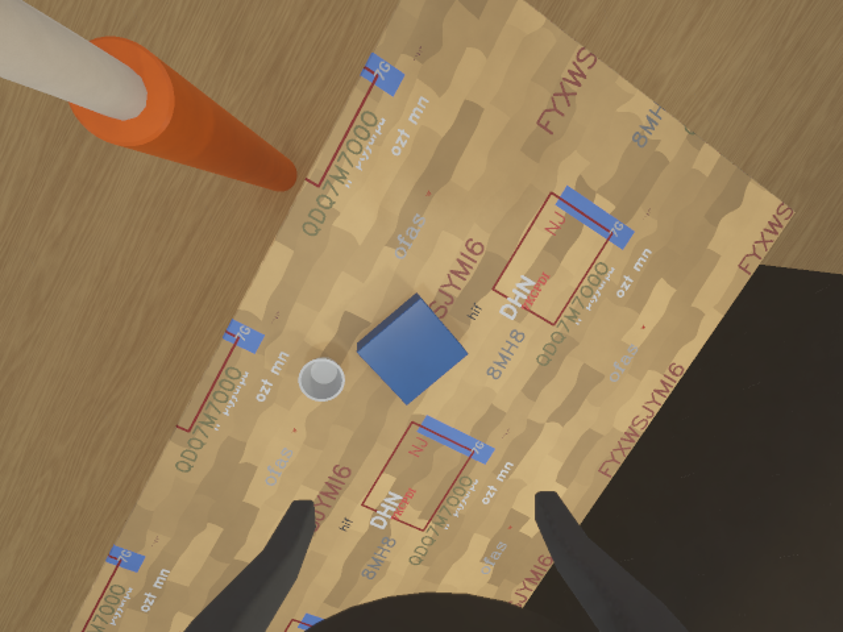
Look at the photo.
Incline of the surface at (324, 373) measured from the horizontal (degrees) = 0
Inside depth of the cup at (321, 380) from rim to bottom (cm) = 2.6
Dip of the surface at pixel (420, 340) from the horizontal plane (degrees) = 0
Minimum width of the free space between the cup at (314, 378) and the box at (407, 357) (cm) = 2.3
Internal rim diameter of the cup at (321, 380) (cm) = 4.2
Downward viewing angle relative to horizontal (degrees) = 75
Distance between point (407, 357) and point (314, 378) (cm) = 10.8
